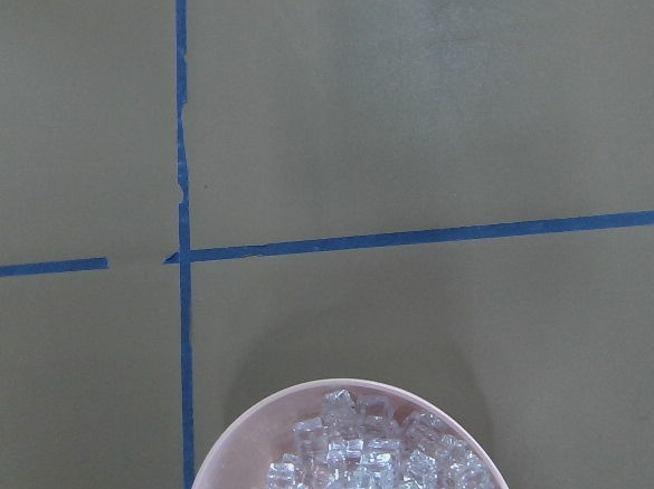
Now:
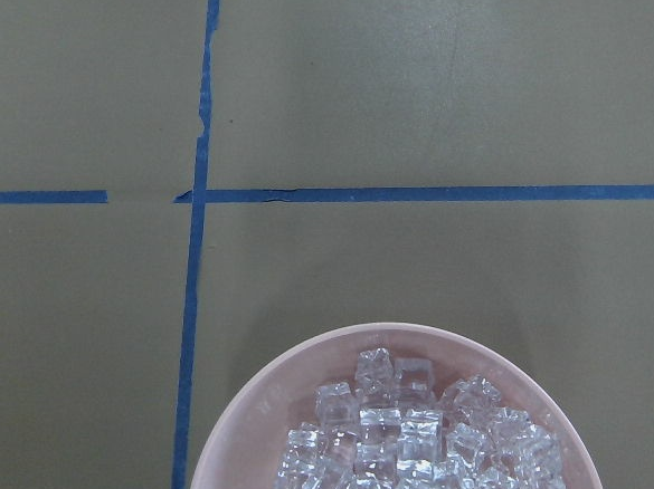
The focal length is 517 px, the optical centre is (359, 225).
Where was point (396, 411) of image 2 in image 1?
[360, 442]
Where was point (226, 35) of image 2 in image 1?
[195, 107]
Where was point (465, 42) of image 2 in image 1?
[407, 96]
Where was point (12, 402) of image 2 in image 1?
[48, 445]
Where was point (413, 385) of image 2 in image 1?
[375, 418]
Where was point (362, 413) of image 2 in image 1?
[331, 446]
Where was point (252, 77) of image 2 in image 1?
[220, 145]
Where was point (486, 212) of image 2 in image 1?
[436, 253]
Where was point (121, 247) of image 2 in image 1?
[123, 306]
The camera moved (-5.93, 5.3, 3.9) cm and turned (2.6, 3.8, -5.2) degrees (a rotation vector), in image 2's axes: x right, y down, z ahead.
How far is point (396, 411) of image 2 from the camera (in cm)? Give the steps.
Match in image 1: (360, 442)
Lens distortion: small
With the camera's turn undone = (360, 442) rotated by (-2.6, -3.8, 5.2) degrees = (304, 469)
Parallax in x = 304 - 396 = -92 px
Pixels from centre = 304 - 359 = -55 px
Depth = (focal length * move right - pixels from centre * move ahead) / parallax = (517 * (-5.93) - (-55) * 3.9) / (-92) = (-3065.81 - (-214.5)) / (-92) = -2851.31 / (-92) = 31.0 cm
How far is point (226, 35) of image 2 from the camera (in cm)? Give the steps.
Match in image 1: (195, 107)
Lens distortion: small
With the camera's turn undone = (195, 107) rotated by (-2.6, -3.8, 5.2) degrees = (169, 113)
Parallax in y = 113 - 35 = 78 px
Pixels from centre = 113 - 225 = -112 px
Depth = (focal length * move down - pixels from centre * move ahead) / parallax = (517 * 5.3 - (-112) * 3.9) / 78 = (2740.1 - (-436.8)) / 78 = 3176.9 / 78 = 40.7 cm
